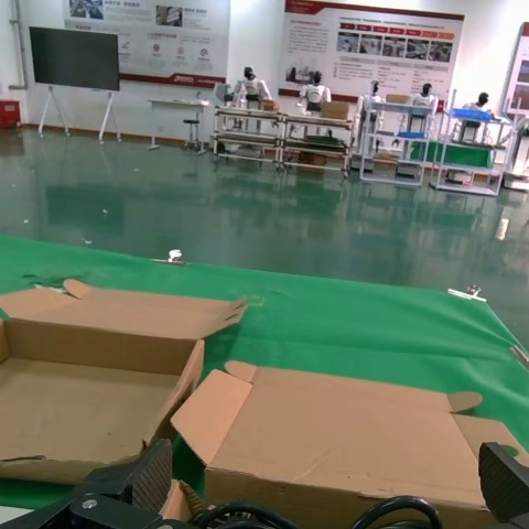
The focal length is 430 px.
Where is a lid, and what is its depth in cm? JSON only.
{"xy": [122, 311], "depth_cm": 63.7}
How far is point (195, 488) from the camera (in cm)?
37.1
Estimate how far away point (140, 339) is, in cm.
51.3
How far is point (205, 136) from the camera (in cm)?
646.8
